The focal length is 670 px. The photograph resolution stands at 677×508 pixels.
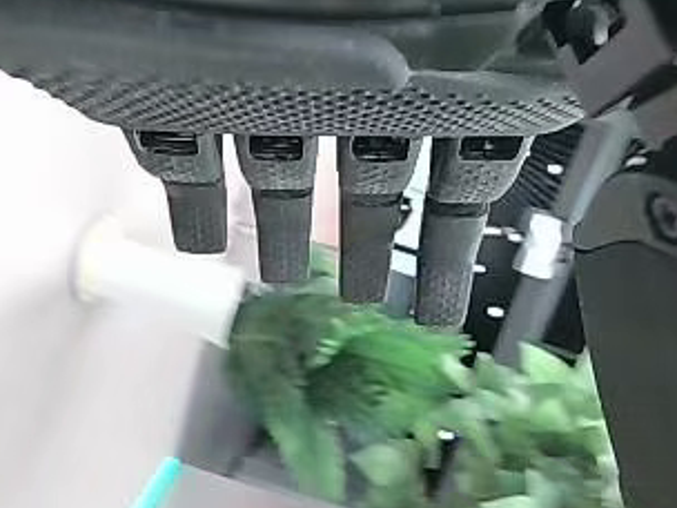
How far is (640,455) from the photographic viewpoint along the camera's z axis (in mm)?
92

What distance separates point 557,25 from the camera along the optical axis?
0.066m

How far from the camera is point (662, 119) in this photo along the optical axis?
6.7 cm

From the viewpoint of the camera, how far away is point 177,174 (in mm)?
133

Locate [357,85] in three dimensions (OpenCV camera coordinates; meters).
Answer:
(0.002, -0.016, 0.068)

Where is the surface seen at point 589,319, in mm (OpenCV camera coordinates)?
(33, 9, 91)

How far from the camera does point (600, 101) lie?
69 mm

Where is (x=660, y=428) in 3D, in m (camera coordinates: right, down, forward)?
(0.041, 0.022, 0.085)

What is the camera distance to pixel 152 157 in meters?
0.123

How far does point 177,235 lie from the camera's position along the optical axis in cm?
15.5

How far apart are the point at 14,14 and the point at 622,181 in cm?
6.1

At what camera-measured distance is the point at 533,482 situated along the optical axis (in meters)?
1.007

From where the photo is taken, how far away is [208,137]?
0.116 meters
